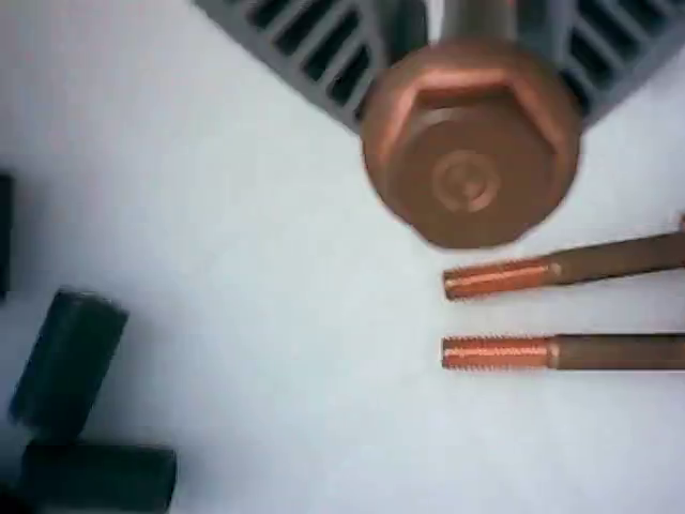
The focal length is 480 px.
What's the depth to pixel 621,286?
Answer:
The depth is 10.3 inches.
I need the actual distance from pixel 340,140 to pixel 376,214, not the on-screen one.
Answer:
I'd say 2.0 inches.
How far does pixel 354,176 lie from the point of view of this shot?
Answer:
It's about 11.4 inches away.
Estimate, in the real 3D scene, the distance from pixel 354,176 to pixel 621,286.
Answer:
About 6.3 inches apart.
which one is more distant pixel 427,358 or pixel 565,361
Answer:
That would be pixel 427,358.
